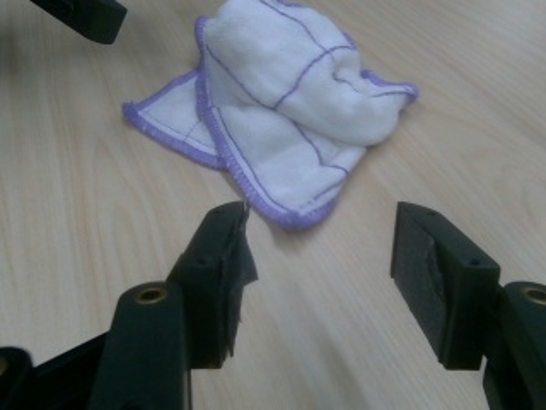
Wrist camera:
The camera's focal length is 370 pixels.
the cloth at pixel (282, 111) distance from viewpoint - 18.5 centimeters
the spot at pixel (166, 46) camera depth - 25.4 centimeters
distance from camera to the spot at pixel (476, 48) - 25.7 centimeters
